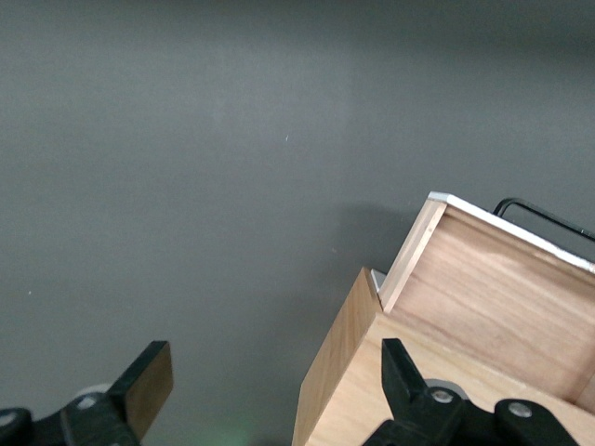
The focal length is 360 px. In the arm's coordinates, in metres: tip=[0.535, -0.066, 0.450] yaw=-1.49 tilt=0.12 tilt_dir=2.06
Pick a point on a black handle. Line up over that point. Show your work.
Black handle: at (507, 202)
Going straight down, the gripper lands at: (323, 226)
Offset right in the picture ≈ 0.234 m
Offset up in the picture ≈ 0.049 m
Picture right, in the arm's axes = (cos(yaw), sin(yaw)) = (cos(-1.49), sin(-1.49)) = (0.081, -0.997)
Picture up, in the arm's axes = (-sin(yaw), cos(yaw)) = (0.997, 0.081)
Move = offset right × picture right + offset up × picture up = 0.234 × (0.081, -0.997) + 0.049 × (0.997, 0.081) = (0.068, -0.229) m
Goal = tip + move = (0.535, -0.066) + (0.068, -0.229) = (0.603, -0.295) m
Distance to move = √(0.068² + (-0.229)²) = 0.239 m
Already lined up (within 0.02 m)? 0.239 ≥ 0.02, so no
